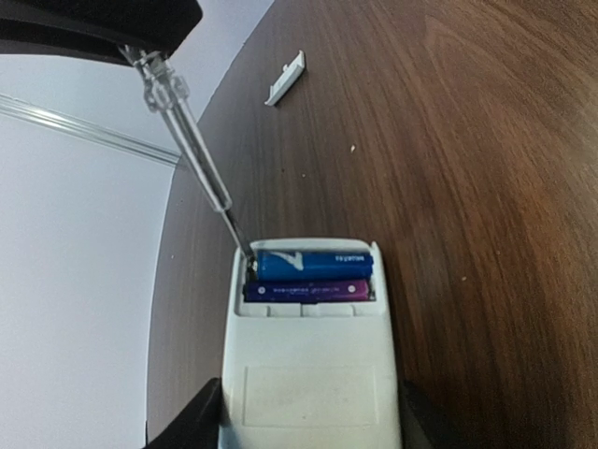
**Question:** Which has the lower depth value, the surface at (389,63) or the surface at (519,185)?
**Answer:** surface at (519,185)

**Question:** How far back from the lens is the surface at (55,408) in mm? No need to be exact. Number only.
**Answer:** 379

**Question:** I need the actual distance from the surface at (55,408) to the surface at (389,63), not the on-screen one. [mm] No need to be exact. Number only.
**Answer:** 678

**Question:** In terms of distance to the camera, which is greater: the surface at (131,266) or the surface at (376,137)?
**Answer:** surface at (131,266)

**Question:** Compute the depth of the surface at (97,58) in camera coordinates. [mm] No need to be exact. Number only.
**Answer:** 67

